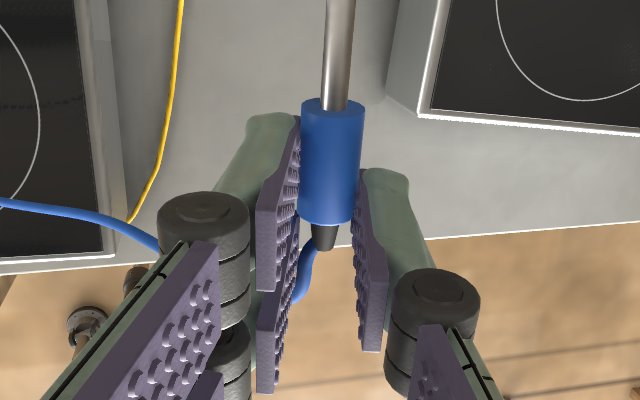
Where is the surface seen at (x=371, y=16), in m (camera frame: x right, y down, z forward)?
(0.041, -0.145, 0.448)

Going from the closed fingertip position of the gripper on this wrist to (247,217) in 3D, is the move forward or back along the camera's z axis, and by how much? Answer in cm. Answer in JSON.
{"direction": "back", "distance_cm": 4.1}

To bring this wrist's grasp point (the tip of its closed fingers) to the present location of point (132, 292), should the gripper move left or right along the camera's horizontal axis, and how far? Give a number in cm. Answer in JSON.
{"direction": "left", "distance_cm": 2.7}

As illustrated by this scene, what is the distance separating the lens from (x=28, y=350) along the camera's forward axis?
54.08 inches

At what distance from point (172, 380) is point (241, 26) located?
392 mm

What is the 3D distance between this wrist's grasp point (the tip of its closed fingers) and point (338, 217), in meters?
0.007

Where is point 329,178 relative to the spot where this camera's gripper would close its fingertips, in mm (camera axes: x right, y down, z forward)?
(1, -12, -1)

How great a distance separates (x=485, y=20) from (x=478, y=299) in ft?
1.080

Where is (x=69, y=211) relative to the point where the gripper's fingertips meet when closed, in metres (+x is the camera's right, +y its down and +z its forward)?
(-0.100, -0.003, 0.091)

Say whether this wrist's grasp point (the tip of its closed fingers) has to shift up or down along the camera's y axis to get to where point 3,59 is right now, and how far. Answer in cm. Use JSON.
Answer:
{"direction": "up", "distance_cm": 8.9}

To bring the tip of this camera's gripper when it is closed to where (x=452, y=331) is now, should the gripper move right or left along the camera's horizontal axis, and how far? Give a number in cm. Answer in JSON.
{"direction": "right", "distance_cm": 2.0}

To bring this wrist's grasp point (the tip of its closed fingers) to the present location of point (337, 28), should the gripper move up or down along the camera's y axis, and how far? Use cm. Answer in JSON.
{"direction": "up", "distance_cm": 4.4}

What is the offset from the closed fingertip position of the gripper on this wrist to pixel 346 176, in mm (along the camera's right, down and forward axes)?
(5, -13, 0)

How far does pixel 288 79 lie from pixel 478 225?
0.761ft

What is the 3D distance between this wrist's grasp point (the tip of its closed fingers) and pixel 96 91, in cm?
27.2

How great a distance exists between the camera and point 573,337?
1.728m

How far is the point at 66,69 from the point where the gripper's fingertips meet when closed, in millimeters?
272

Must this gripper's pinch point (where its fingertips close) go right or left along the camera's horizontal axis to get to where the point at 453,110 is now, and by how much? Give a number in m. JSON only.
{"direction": "right", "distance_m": 0.094}

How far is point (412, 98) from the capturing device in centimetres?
41.0

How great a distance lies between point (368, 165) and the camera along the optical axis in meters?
0.496
